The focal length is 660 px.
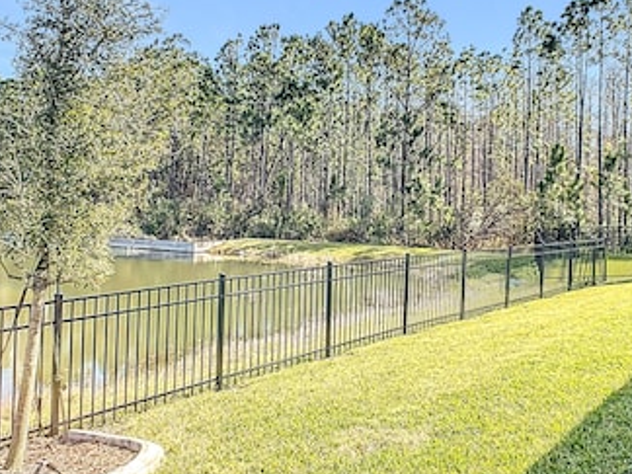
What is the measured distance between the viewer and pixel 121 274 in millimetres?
21081

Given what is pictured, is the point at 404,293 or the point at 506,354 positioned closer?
the point at 506,354

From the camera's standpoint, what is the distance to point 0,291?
53.7ft

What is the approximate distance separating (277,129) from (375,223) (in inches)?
391

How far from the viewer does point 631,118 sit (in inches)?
1131

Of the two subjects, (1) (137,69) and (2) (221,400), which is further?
(2) (221,400)

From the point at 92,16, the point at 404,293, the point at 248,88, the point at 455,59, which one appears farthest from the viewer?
the point at 248,88

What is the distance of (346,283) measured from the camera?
9.27 m

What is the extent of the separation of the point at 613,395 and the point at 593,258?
9870mm

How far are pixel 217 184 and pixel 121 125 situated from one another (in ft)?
121

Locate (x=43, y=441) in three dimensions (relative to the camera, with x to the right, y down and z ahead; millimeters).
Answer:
(-2039, 1520, 5195)

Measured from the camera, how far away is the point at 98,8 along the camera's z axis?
4.35 metres

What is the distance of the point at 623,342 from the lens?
24.1ft

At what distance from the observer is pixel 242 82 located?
1558 inches

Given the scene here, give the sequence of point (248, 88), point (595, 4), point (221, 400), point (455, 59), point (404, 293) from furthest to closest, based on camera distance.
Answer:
point (248, 88), point (455, 59), point (595, 4), point (404, 293), point (221, 400)

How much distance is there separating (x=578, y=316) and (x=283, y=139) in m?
31.6

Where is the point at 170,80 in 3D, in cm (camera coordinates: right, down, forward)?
(-108, -117, 486)

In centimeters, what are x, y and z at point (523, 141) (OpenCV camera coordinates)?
(1027, -476, 3193)

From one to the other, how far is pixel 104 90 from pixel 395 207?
93.7 feet

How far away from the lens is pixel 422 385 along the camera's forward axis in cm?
612

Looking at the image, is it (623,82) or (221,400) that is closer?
(221,400)

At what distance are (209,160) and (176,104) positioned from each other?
1494 inches

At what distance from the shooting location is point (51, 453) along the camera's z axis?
4934 millimetres
